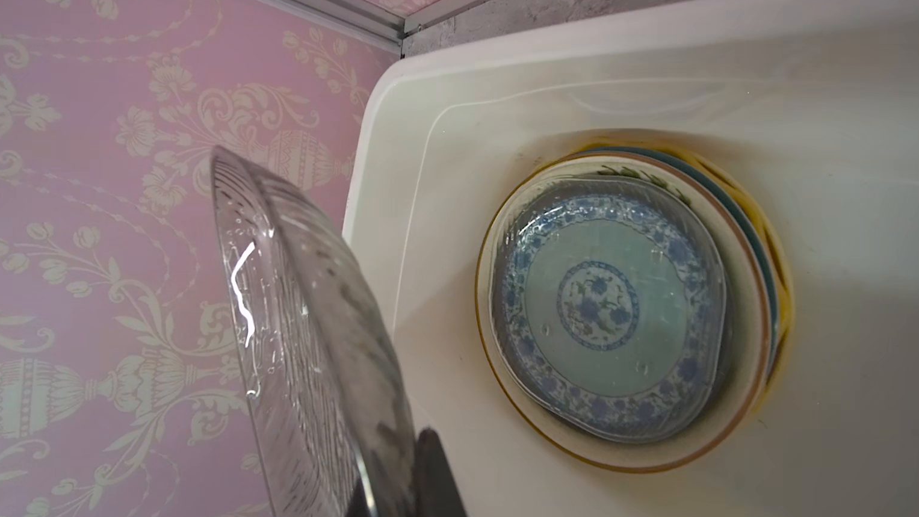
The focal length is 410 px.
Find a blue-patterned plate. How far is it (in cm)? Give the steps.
Location: (608, 290)
Opposite edges: (595, 434), (619, 178)
Span in pixels = sqrt((619 - 595)**2 + (434 - 178)**2) = 257 px
True span ~ 15.1 cm
Depth = focal length * true span / span in pixels = 410 * 15.1 / 257 = 24.1 cm
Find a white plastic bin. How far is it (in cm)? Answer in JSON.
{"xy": [813, 82], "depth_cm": 12.8}
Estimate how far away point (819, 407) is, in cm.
21.7
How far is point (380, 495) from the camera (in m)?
0.073
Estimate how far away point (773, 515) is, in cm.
23.3
